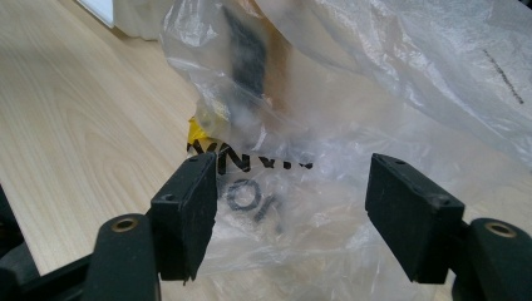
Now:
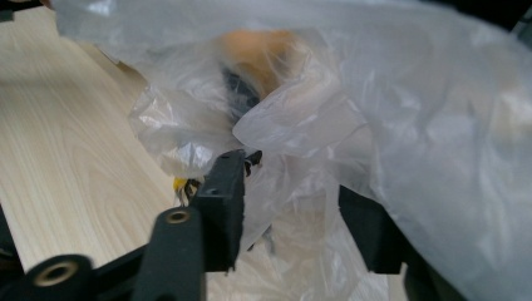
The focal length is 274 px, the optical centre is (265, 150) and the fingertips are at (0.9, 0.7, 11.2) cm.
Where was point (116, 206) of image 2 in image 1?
[114, 167]
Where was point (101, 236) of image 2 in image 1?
[99, 195]
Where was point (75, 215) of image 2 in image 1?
[72, 174]
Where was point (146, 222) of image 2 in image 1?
[146, 183]
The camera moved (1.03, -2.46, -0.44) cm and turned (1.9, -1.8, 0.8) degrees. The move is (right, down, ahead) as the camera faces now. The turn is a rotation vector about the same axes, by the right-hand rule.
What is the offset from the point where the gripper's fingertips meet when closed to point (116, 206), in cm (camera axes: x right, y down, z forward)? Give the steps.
Same point in image 1: (114, 167)
Lens distortion: small
Corrected for the turn = (114, 167) rotated by (-1.9, 1.8, -0.8) degrees = (125, 178)
Disparity in y = 178 - 206 = -28 px
Pixels from centre = 178 - 150 = 28 px
Depth = (focal length * move down - pixels from centre * move ahead) / disparity = (274 * (-2.46) - 28 * (-0.44)) / (-28) = (-674.04 - (-12.32)) / (-28) = -661.72 / (-28) = 23.6 cm
Right of the camera: about -13.0 cm
Down from the camera: about 4.9 cm
Offset = (right, down, depth) - fingertips = (-13.0, 4.9, 23.6) - (0.9, 0.7, 11.2) = (-13.9, 4.2, 12.4) cm
Is that point where the fingertips would close? no
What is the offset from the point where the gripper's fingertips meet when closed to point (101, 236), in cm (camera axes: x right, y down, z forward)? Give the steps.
Same point in image 1: (99, 195)
Lens distortion: small
Corrected for the turn = (99, 195) rotated by (-1.9, 1.8, -0.8) degrees = (110, 206)
Disparity in y = 206 - 236 = -30 px
Pixels from centre = 206 - 150 = 56 px
Depth = (focal length * move down - pixels from centre * move ahead) / disparity = (274 * (-2.46) - 56 * (-0.44)) / (-30) = (-674.04 - (-24.64)) / (-30) = -649.4 / (-30) = 21.6 cm
Right of the camera: about -13.1 cm
Down from the camera: about 6.9 cm
Offset = (right, down, depth) - fingertips = (-13.1, 6.9, 21.6) - (0.9, 0.7, 11.2) = (-14.0, 6.2, 10.4) cm
Is that point where the fingertips would close? no
